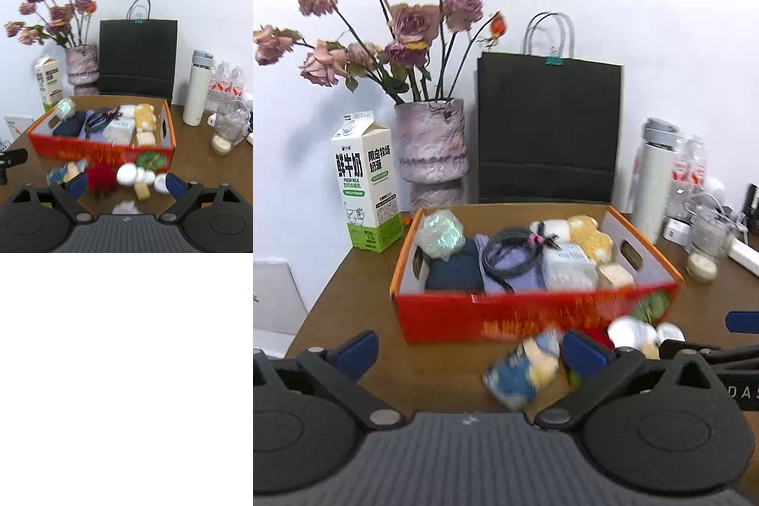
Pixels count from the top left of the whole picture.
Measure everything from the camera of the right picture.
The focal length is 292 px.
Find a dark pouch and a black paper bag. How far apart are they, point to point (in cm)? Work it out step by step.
Dark pouch: at (453, 270), depth ~ 36.5 cm
Black paper bag: at (548, 129), depth ~ 44.2 cm
Offset across the image ~ 27.9 cm
Depth offset = 44.2 - 36.5 = 7.7 cm
Distance = sqrt(offset across the image**2 + depth offset**2) = sqrt(27.9**2 + 7.7**2) = 28.9 cm
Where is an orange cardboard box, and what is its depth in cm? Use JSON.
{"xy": [514, 316], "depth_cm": 28.0}
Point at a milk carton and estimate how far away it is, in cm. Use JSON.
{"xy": [366, 194], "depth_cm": 41.6}
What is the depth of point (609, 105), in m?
0.400
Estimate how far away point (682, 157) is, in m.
0.503
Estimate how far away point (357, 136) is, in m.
0.369
